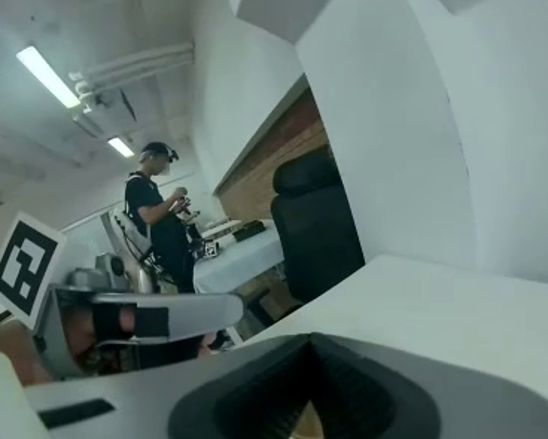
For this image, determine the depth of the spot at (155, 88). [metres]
Roughly 3.05 meters.
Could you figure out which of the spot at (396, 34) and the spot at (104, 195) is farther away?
I'd go with the spot at (104, 195).
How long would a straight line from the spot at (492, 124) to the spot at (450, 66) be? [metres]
About 0.18 meters apart.
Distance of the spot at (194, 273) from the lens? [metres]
About 1.30 meters from the camera.
